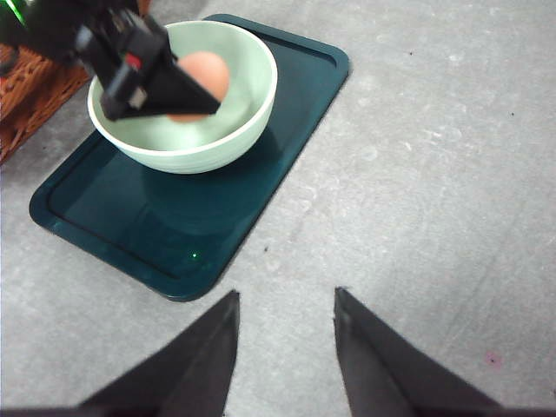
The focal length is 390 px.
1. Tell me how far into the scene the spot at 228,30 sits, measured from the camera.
11.9 inches
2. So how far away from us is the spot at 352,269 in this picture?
10.6 inches
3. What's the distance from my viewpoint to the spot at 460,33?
15.1 inches
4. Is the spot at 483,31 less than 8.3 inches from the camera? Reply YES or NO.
NO
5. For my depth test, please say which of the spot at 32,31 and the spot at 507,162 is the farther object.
The spot at 507,162
